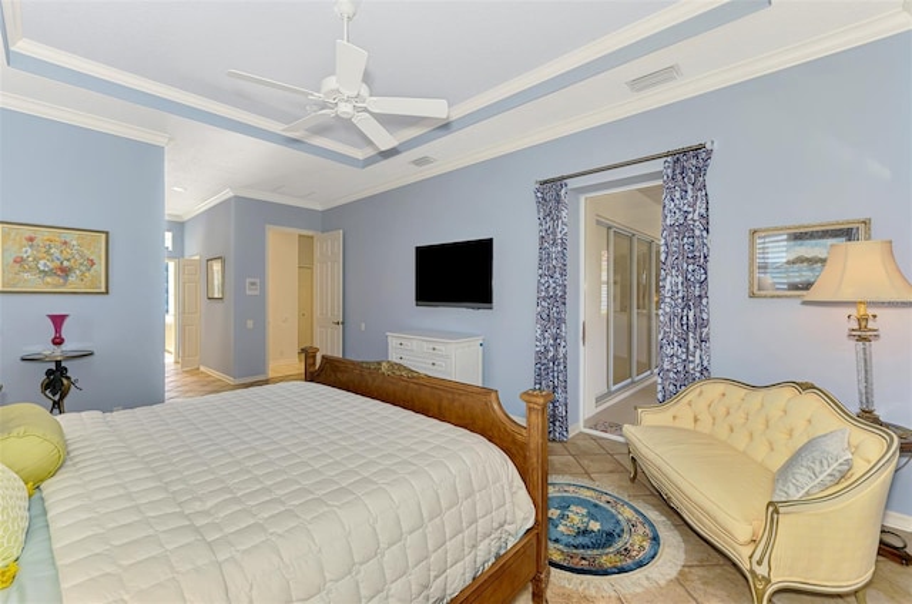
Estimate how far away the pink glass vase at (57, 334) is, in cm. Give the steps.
Edges: (58, 313), (59, 350)
True size ≈ 29.5 cm
Apparent size = √((59 − 58)² + (350 − 313)²) = 37 px
Focal length ≈ 390 px
Depth = focal length × true size / apparent size = 390 × 29.5 / 37 = 310.9 cm
